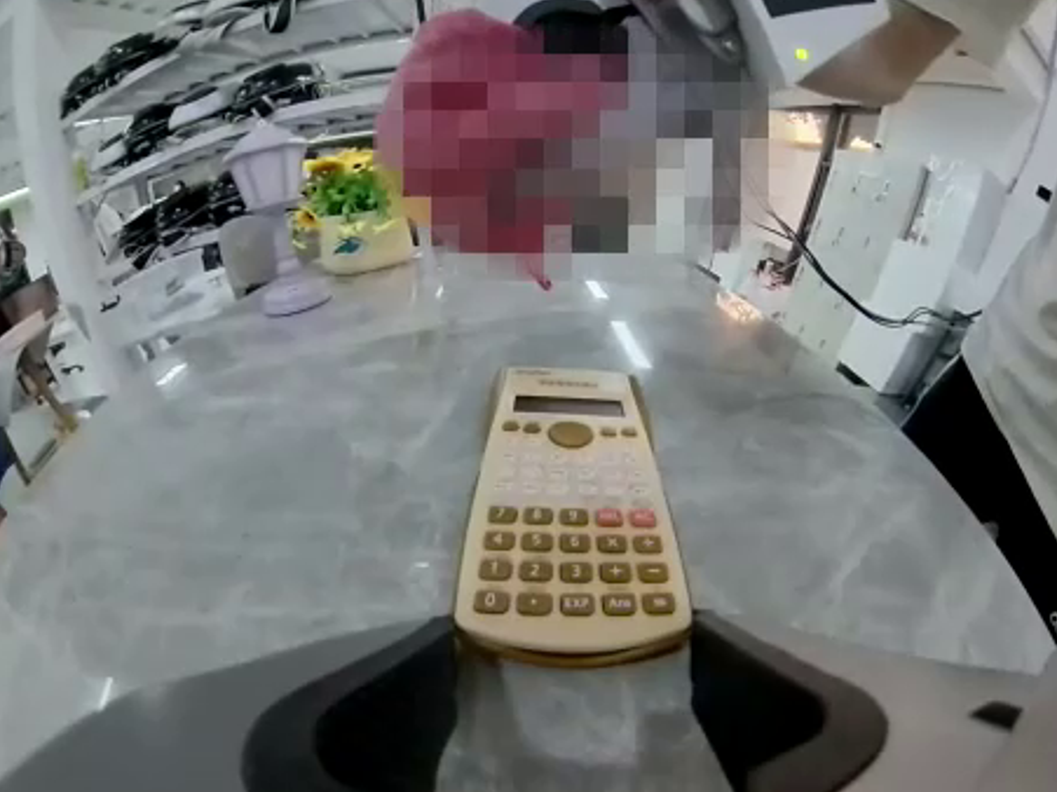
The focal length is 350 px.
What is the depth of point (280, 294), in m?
0.29
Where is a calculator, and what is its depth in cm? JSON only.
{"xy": [573, 575], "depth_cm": 10.3}
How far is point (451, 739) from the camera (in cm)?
7.9
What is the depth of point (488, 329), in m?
0.28
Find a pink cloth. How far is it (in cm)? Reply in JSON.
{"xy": [483, 125], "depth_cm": 7.7}
